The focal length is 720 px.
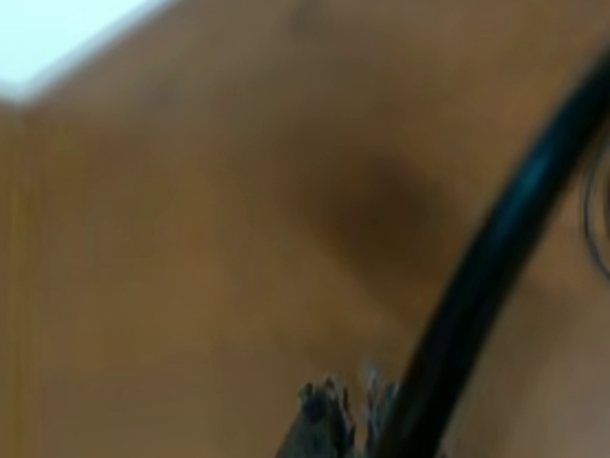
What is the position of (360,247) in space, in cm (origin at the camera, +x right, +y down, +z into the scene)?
(4.1, 1.3, 52.7)

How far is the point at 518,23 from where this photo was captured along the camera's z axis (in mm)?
443

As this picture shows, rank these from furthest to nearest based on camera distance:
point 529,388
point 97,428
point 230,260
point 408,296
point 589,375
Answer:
1. point 97,428
2. point 230,260
3. point 408,296
4. point 529,388
5. point 589,375

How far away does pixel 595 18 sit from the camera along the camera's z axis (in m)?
0.41

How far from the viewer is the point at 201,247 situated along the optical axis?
26.00 inches

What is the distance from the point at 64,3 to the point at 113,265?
275mm

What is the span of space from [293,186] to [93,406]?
36.5 centimetres

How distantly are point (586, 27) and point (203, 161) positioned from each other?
36.9 cm

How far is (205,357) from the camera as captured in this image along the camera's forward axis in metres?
0.65

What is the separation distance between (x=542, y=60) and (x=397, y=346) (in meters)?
0.21

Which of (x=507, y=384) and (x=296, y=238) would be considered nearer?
(x=507, y=384)

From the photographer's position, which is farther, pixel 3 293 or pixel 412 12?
pixel 3 293

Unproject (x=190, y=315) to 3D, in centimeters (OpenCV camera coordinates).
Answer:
(-10.3, 7.9, 66.5)

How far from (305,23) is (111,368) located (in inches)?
16.14

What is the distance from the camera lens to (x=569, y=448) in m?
0.41

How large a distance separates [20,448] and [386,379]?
0.57 metres

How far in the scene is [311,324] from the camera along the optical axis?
0.56 metres

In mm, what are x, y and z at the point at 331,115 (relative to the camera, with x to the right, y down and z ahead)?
(21, -89, 554)

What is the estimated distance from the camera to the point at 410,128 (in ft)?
1.64

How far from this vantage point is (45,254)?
2.878 ft

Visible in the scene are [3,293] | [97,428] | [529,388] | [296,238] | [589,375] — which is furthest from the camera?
[3,293]

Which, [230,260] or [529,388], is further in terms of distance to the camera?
[230,260]

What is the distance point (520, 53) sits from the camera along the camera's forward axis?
0.44 metres
